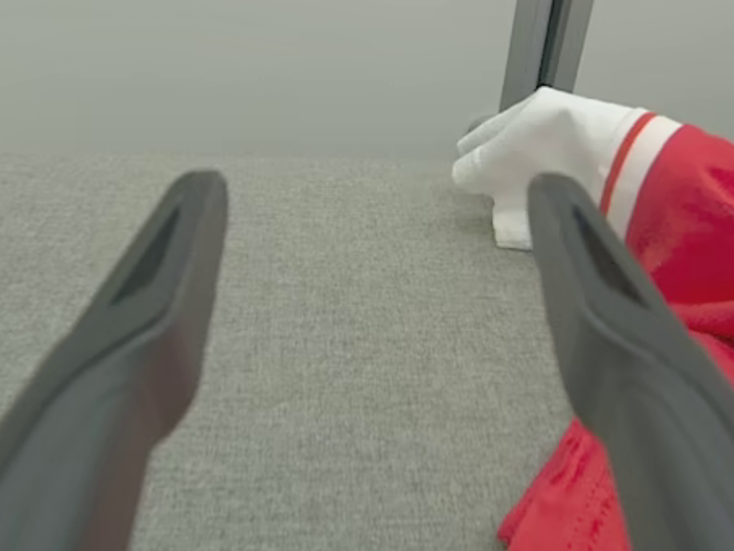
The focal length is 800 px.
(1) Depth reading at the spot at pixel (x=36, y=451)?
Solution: 7.1 centimetres
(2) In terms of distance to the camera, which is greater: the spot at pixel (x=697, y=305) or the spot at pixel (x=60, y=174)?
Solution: The spot at pixel (x=60, y=174)
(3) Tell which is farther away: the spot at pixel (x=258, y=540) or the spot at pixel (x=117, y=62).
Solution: The spot at pixel (x=117, y=62)
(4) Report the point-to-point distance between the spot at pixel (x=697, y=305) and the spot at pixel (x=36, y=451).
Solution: 23.0 centimetres
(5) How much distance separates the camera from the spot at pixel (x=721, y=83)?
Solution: 67.5 centimetres
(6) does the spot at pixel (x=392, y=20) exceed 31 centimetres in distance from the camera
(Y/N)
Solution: Y
